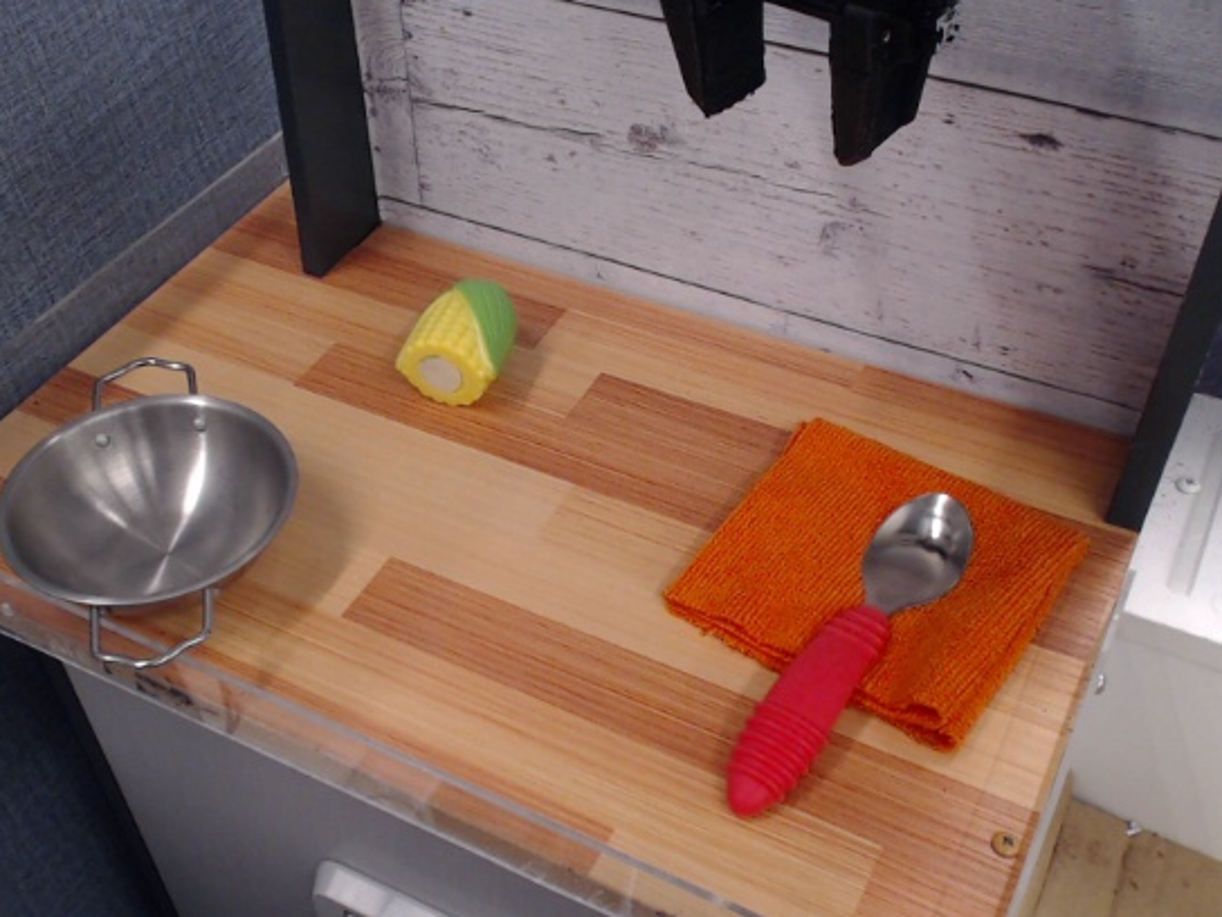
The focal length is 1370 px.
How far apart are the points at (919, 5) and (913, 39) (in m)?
0.009
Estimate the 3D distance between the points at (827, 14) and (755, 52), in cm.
5.5
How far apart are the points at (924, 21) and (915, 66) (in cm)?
3.1
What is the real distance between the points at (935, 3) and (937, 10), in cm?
0.2
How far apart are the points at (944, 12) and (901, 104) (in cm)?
4.3
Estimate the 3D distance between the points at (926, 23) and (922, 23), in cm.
0.1
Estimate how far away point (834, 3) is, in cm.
36.6
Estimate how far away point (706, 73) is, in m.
0.41
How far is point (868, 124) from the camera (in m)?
0.38
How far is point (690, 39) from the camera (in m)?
0.40
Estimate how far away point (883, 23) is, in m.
0.35
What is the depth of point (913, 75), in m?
0.38
